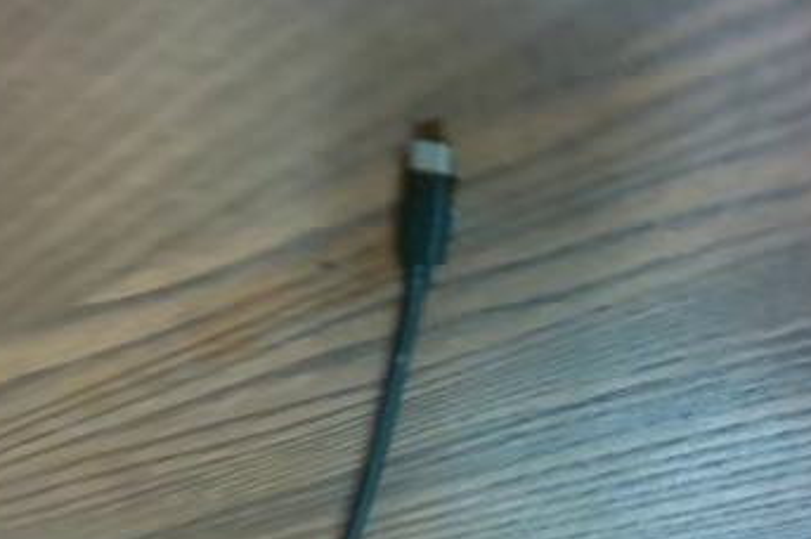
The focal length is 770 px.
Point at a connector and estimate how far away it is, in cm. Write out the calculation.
Position in the image: (429, 161)
Opposite edges: (418, 269), (435, 123)
Apparent size = sqrt((435 - 418)**2 + (269 - 123)**2) = 147 px
True size ~ 3.3 cm
Distance from the camera = focal length * true size / apparent size = 770 * 3.3 / 147 = 17.3 cm
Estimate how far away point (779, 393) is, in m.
0.175
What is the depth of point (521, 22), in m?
0.158
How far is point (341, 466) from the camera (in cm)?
21.1
